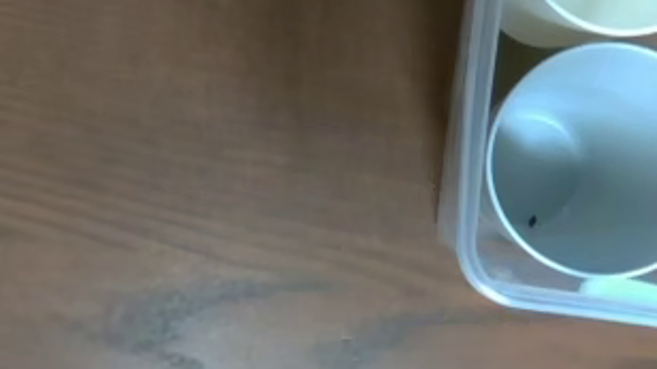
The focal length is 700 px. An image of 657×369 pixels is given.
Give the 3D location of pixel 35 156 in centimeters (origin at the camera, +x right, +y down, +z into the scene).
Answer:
(-13.3, -1.3, 30.6)

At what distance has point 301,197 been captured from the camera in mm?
311

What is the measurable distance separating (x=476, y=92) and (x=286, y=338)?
0.146 m

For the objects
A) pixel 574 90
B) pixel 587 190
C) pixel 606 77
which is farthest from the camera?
pixel 587 190

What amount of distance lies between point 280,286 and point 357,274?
3.5 centimetres

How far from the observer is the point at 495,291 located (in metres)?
0.220

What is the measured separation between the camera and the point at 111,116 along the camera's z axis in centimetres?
30.8

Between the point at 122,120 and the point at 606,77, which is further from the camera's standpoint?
the point at 122,120

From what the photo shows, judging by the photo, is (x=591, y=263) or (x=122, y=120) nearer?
(x=591, y=263)

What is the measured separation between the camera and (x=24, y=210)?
30.5 centimetres

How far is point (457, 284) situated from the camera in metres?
0.314

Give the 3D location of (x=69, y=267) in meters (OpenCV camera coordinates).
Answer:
(-0.118, 0.038, 0.306)

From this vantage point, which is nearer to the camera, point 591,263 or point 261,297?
point 591,263

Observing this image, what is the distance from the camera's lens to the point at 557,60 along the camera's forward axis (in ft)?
0.789

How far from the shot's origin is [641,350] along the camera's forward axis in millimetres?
317

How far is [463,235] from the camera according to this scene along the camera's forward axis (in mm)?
216

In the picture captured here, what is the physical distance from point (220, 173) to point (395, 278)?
0.091 metres

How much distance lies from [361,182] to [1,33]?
17.6 cm

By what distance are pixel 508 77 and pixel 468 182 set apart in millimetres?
117

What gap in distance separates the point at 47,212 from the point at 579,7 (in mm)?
237

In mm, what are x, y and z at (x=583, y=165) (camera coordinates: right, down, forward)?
(109, -8, 309)

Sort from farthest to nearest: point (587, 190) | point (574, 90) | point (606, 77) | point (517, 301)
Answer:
point (587, 190) > point (574, 90) > point (606, 77) > point (517, 301)

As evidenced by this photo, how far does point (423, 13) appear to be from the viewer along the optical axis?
0.315 meters
